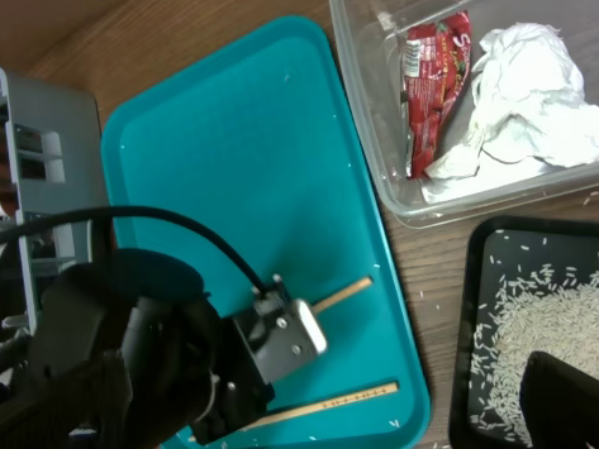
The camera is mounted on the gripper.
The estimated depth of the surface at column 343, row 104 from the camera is 37.1 cm.
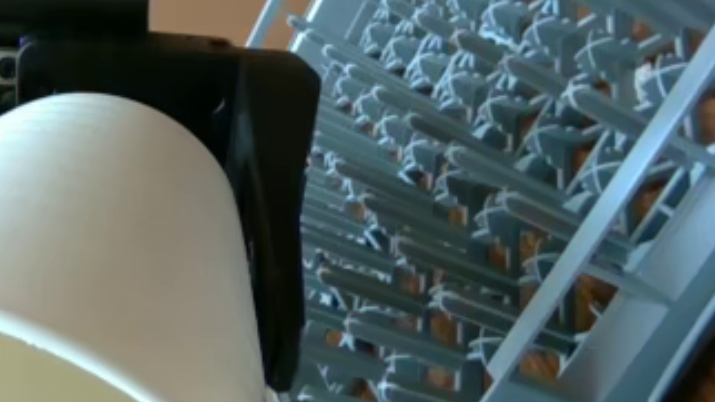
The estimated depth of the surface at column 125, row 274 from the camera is 7.9 cm.
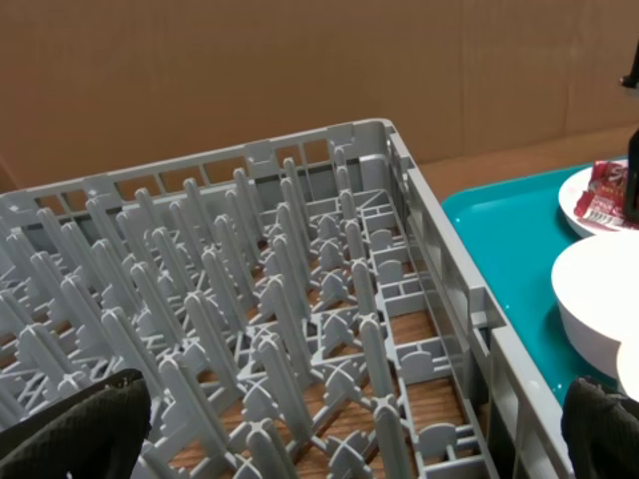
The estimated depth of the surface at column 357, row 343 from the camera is 31.5 cm.
